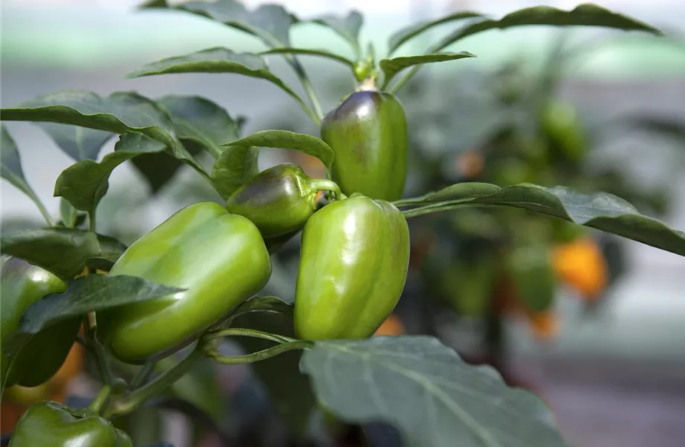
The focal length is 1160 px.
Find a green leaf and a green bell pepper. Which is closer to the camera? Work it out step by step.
Green leaf: pixel (216, 66), depth ≈ 46.8 cm
Green bell pepper: pixel (193, 267), depth ≈ 41.4 cm
Comparison: 41.4 < 46.8
Answer: green bell pepper
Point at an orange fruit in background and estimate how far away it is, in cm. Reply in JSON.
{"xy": [582, 267], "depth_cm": 99.1}
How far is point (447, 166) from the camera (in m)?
0.936
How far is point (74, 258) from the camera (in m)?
0.434
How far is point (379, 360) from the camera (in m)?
0.385
